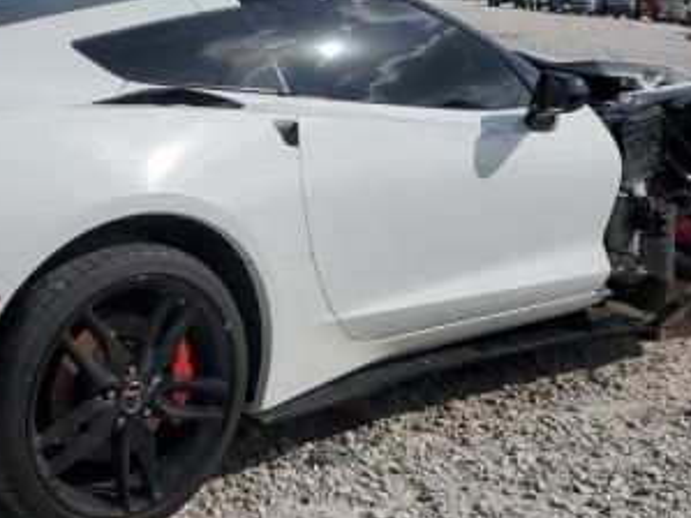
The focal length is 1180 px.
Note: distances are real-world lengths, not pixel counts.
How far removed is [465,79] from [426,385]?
43.4 inches

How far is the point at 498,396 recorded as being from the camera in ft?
14.0

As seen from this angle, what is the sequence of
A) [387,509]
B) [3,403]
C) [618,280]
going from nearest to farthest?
[3,403], [387,509], [618,280]

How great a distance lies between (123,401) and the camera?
9.43 ft

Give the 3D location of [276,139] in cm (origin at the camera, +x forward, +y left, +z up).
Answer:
(318, 19, 32)

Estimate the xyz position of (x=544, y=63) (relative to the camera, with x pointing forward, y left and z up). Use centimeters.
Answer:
(455, -74, 73)

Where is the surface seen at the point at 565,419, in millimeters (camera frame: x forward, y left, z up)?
(4123, -739, -545)

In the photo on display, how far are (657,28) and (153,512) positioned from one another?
136 feet

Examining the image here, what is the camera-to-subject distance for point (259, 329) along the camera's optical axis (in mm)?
3211

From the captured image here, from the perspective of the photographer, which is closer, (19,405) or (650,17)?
(19,405)

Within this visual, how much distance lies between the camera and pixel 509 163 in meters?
3.89

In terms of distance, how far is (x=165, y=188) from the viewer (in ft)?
9.36

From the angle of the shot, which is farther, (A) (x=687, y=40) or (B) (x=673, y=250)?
(A) (x=687, y=40)

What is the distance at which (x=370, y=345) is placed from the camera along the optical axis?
3.56 meters

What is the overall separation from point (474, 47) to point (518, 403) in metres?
1.24

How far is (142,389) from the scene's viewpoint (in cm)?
290

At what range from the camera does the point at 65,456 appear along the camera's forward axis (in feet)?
9.15

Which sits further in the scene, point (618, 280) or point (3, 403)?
point (618, 280)

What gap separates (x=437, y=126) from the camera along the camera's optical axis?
3682 mm

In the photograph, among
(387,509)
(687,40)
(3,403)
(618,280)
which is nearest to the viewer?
(3,403)

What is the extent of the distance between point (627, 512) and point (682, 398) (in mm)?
1023

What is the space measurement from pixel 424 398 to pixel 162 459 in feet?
4.32

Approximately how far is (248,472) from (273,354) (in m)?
0.46
